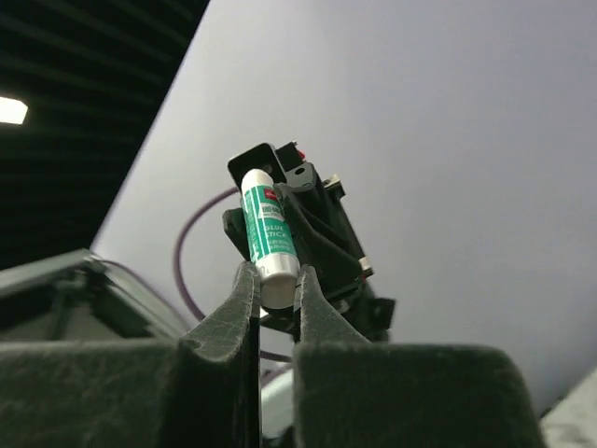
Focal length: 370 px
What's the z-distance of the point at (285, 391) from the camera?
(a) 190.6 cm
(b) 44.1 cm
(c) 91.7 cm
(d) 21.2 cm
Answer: (b)
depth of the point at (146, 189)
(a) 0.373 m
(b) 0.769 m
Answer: (b)
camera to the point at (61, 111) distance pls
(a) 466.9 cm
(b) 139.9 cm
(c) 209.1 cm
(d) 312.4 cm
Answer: (c)
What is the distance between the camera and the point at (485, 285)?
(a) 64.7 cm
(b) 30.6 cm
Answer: (a)
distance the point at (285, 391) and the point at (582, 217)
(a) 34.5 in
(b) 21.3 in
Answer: (b)
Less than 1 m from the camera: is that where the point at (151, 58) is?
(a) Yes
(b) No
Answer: (b)
